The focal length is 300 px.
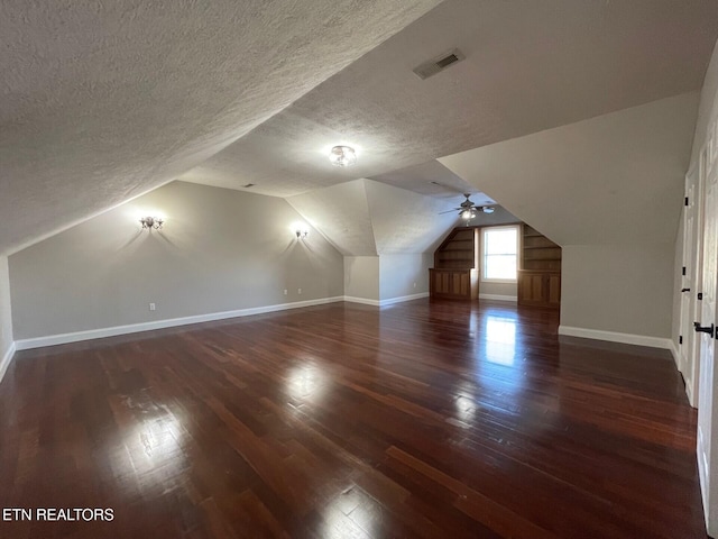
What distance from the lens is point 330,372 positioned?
127 inches

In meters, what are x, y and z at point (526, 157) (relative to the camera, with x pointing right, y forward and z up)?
(1.91, 3.48, 1.27)

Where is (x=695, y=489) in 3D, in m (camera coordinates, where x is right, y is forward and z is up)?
(1.78, 1.61, -1.16)

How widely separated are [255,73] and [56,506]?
2.27 metres

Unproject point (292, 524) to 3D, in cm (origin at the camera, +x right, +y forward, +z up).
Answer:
(-31, 141, -118)

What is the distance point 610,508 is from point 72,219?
4945 mm

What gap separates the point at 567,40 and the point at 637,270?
359 cm

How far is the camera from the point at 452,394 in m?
2.68

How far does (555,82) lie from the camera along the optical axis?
221cm

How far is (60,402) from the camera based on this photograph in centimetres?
262

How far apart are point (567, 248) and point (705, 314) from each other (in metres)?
3.06

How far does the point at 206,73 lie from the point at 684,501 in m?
2.82

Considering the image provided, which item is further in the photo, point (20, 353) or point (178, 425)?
point (20, 353)

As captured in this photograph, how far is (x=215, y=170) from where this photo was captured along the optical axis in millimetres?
4602

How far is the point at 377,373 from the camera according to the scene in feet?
10.5

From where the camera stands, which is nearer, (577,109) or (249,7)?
(249,7)

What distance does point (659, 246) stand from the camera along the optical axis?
3.89 m

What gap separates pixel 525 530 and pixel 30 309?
594 centimetres

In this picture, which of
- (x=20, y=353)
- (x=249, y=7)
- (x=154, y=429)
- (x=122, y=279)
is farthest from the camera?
(x=122, y=279)

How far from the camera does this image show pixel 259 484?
1.66 m

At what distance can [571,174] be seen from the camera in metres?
3.45

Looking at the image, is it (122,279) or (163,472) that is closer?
(163,472)

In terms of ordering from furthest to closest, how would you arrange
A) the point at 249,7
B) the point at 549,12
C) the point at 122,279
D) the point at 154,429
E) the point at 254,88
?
the point at 122,279 > the point at 154,429 > the point at 549,12 > the point at 254,88 > the point at 249,7
